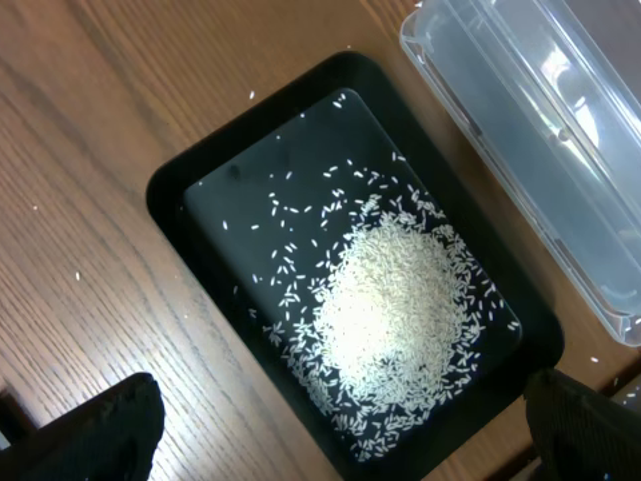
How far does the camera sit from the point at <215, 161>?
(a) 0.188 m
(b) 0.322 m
(b) 0.322 m
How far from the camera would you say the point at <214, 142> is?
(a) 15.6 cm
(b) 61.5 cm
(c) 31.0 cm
(c) 31.0 cm
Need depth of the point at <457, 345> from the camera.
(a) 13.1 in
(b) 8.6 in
(a) 13.1 in
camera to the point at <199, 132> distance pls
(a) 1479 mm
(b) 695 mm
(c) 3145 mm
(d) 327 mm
(d) 327 mm
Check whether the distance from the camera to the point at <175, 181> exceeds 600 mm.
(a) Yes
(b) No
(b) No
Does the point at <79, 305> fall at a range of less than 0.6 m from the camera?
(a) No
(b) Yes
(b) Yes
